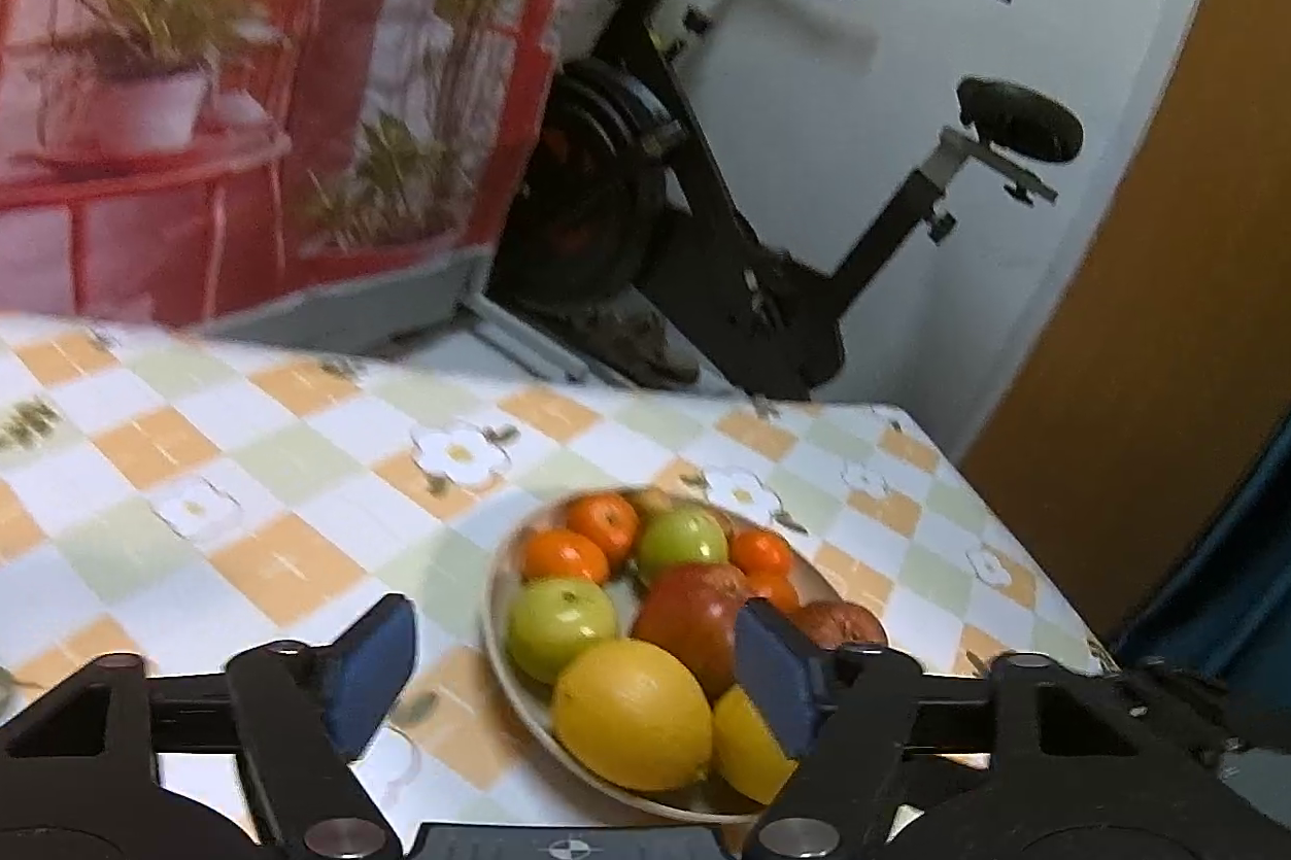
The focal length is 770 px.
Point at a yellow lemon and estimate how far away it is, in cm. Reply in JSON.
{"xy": [630, 712], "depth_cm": 25.5}
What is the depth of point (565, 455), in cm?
46.4
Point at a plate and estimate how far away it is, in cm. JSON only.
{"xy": [704, 804], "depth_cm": 27.4}
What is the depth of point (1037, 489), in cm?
80.4
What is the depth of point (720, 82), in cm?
141.3
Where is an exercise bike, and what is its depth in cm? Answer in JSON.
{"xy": [596, 228], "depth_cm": 136.1}
